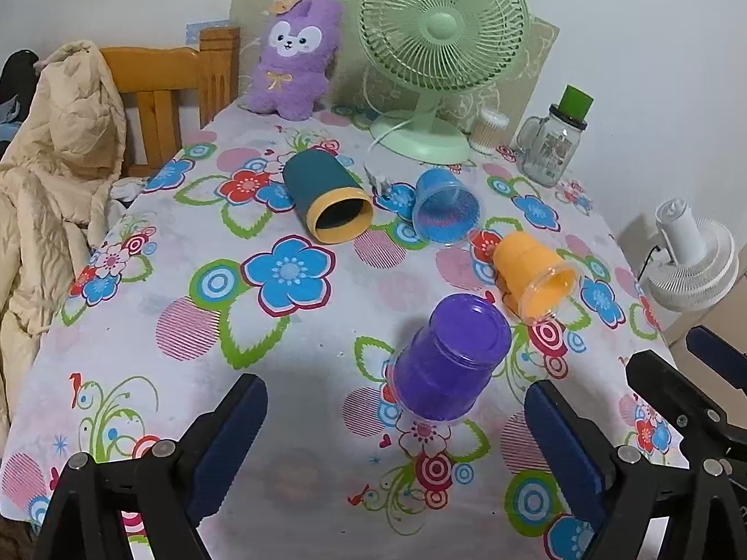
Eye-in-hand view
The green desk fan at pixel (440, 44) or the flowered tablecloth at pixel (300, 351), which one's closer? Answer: The flowered tablecloth
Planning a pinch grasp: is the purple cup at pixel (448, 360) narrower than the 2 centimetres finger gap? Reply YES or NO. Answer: NO
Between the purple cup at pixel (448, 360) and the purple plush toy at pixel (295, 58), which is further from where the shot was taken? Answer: The purple plush toy
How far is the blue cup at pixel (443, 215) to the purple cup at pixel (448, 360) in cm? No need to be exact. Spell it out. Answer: Twenty-four centimetres
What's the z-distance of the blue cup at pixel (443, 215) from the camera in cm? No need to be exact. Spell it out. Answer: Forty centimetres
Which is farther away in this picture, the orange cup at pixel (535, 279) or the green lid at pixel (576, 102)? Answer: The green lid
